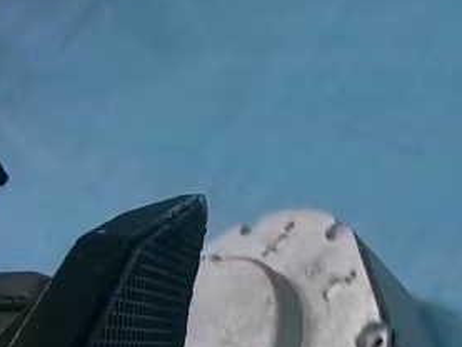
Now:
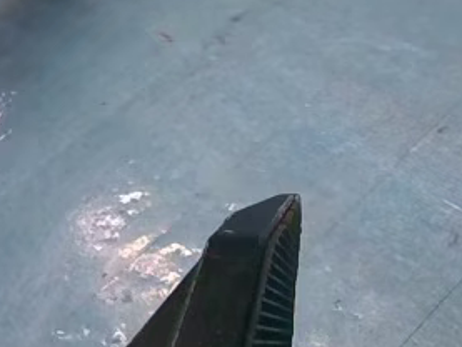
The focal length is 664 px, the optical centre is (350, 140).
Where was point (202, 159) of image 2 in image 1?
out of view
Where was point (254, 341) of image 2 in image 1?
on the gripper
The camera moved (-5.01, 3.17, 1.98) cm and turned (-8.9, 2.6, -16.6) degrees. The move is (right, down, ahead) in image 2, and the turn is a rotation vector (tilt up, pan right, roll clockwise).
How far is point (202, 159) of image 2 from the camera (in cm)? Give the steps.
In image 1: out of view, so can't triangulate
Depth: about 19.2 cm
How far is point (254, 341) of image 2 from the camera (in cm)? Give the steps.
In image 1: it moves with the camera, so can't triangulate
Depth: about 6.7 cm
